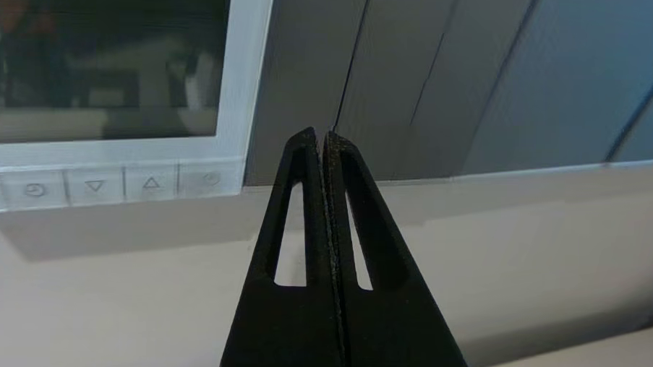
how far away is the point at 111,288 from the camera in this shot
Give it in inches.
7.3 in.
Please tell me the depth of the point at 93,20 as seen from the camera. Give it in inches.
3.9 in.
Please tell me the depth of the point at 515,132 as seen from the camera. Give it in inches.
7.2 in.
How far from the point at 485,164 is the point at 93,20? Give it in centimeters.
14.7 cm.
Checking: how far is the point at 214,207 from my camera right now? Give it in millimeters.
175 mm.
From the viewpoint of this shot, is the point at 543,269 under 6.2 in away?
No.
